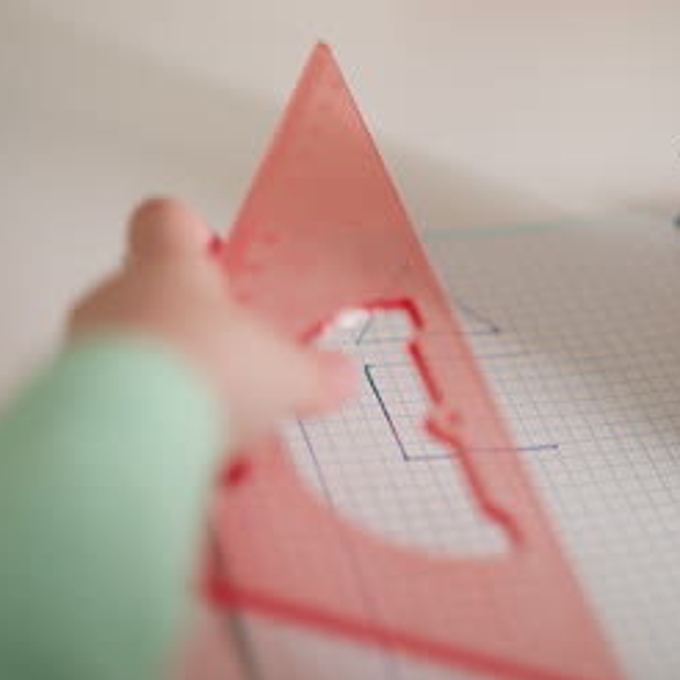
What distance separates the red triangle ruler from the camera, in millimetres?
351

